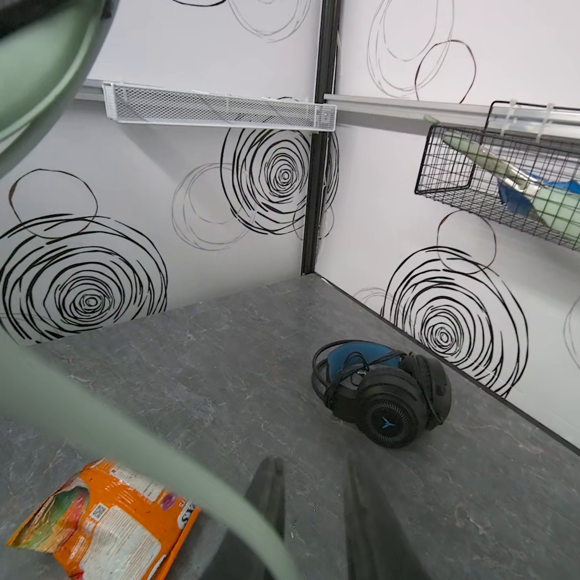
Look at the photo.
Q: The black headphones at pixel (x=388, y=395) stays put; if you carried the orange snack bag at pixel (x=108, y=520) there, would you move it right or left across the image?
A: right
Q: To reach the black headphones at pixel (x=388, y=395), which vertical direction in the picture must the orange snack bag at pixel (x=108, y=520) travel?
A: up
